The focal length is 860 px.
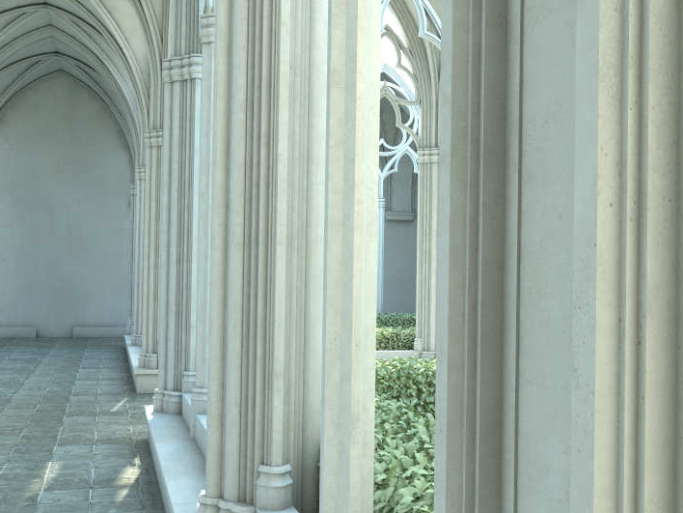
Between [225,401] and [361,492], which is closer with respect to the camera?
[361,492]

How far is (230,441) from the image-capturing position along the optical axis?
4512mm

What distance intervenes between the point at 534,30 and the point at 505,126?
146 mm

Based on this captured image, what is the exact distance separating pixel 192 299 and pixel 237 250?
4.43m

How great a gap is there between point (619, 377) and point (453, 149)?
514mm

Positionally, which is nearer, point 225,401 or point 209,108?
point 225,401

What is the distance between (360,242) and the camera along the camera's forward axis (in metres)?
3.03

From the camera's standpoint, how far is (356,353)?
302 cm

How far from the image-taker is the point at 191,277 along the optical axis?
8841 millimetres

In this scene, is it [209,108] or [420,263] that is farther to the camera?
[420,263]

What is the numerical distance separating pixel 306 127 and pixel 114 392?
954 cm

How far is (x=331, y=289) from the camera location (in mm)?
3064

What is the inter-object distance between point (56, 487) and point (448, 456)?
6.61 metres

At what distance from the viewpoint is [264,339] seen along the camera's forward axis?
175 inches

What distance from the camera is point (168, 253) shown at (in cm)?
906

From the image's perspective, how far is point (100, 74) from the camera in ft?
70.9

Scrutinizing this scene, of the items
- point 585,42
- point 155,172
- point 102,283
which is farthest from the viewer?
point 102,283

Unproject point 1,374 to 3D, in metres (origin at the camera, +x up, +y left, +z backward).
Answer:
(-2.10, 6.06, -15.41)

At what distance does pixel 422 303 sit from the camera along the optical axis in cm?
1468

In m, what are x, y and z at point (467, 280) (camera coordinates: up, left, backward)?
(-0.04, -0.19, -1.28)

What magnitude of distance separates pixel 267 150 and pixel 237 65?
50cm

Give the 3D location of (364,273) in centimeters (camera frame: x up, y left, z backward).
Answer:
(-6, -8, -306)

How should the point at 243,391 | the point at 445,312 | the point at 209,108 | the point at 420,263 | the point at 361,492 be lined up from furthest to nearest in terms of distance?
the point at 420,263
the point at 209,108
the point at 243,391
the point at 361,492
the point at 445,312
